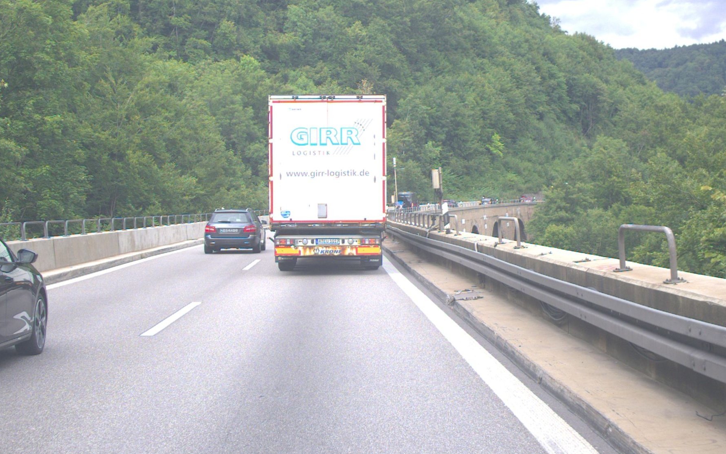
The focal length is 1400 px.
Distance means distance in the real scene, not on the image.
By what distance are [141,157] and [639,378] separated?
2693 inches

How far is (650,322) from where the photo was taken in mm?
10001

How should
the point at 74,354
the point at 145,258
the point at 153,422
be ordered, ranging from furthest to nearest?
the point at 145,258
the point at 74,354
the point at 153,422

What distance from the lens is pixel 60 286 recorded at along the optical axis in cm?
2850

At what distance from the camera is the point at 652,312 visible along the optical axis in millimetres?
10702

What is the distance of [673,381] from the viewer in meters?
9.99

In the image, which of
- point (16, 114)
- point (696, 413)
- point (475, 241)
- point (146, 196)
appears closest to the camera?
point (696, 413)

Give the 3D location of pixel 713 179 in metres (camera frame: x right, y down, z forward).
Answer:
(9.40, -1.26, 37.61)

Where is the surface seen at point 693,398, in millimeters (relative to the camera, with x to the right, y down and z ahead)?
(2228, 1145, 9470)

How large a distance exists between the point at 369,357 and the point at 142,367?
241 centimetres

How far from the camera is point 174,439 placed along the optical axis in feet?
31.1

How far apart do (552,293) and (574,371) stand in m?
3.28

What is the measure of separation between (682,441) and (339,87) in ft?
71.1

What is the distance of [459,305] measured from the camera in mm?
21052

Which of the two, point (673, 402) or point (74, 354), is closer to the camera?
point (673, 402)

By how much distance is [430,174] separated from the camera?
29772 millimetres

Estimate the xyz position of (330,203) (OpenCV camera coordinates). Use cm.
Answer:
(-69, -49, 2957)

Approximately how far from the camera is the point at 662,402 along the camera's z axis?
32.3 ft

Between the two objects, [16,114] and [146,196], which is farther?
[146,196]

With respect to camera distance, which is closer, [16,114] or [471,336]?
[471,336]

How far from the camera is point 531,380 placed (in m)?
12.4

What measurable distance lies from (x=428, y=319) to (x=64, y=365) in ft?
22.8

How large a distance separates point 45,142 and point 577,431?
5721 centimetres
